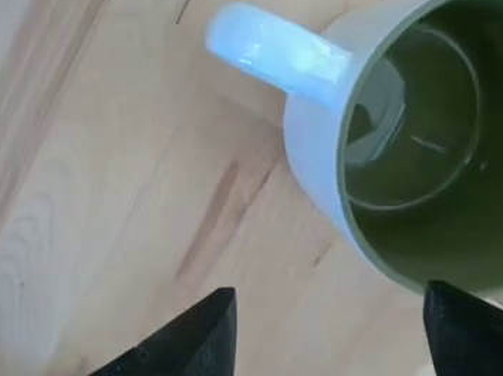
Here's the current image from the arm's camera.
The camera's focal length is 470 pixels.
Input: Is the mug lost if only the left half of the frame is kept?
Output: Yes.
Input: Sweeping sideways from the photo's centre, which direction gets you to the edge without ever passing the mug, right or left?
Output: Left.
